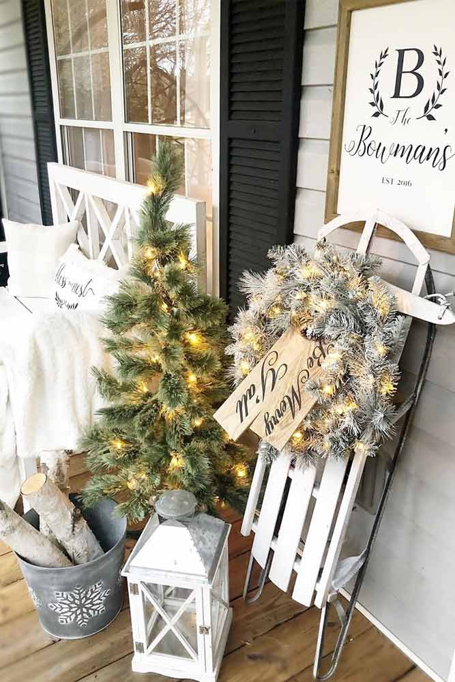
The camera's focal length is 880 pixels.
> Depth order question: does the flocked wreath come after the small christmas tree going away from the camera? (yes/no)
no
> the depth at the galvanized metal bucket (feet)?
~7.9 feet
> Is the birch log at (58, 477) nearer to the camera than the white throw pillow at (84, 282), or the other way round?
the birch log
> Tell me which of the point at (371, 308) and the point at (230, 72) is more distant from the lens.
the point at (230, 72)
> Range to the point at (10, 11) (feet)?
~14.7 feet
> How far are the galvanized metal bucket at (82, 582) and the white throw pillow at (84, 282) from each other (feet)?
~4.1 feet
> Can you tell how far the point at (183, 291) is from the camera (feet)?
~8.0 feet
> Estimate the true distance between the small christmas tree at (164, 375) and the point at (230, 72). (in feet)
~3.1 feet
